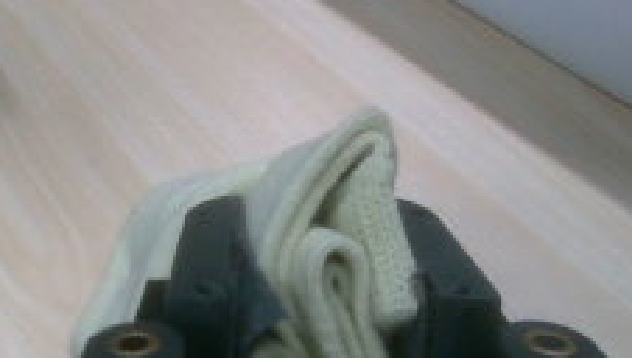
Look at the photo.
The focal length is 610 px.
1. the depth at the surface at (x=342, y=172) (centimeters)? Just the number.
9.3
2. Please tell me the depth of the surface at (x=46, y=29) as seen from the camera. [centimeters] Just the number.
27.4
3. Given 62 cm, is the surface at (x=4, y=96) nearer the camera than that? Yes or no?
yes
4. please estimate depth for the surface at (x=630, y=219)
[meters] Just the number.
0.192
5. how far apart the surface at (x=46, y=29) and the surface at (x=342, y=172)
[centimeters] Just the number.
23.3
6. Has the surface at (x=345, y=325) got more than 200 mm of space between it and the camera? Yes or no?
no
